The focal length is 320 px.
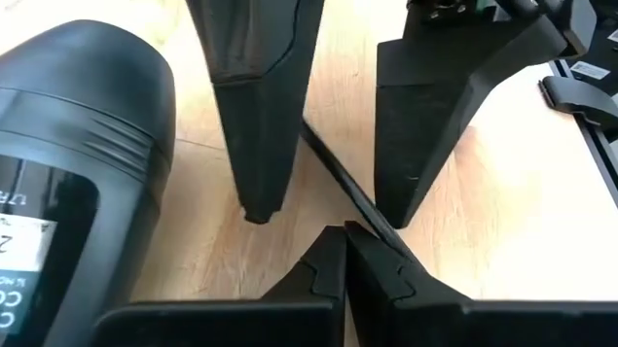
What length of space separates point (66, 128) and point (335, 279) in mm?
70

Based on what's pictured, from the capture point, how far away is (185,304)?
0.117ft

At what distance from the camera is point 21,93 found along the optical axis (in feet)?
0.236

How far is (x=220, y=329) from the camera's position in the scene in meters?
0.036

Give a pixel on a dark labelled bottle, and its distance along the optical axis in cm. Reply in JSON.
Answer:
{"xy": [66, 184], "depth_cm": 6.9}

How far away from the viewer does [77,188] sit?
70 millimetres

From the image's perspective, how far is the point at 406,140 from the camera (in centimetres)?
10.1

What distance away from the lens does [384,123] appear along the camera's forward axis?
10.4 centimetres

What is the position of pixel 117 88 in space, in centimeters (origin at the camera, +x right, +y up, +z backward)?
(-5.0, 2.2, -8.3)

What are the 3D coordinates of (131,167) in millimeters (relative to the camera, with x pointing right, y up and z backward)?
(-44, 1, -79)

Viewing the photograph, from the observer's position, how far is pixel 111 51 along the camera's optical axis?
8.7 cm

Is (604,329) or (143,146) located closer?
(604,329)

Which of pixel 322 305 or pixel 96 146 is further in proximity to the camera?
pixel 96 146

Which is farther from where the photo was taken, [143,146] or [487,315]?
[143,146]

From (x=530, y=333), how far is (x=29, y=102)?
10.2 centimetres

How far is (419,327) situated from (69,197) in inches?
2.95

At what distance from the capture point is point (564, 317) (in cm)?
3.5
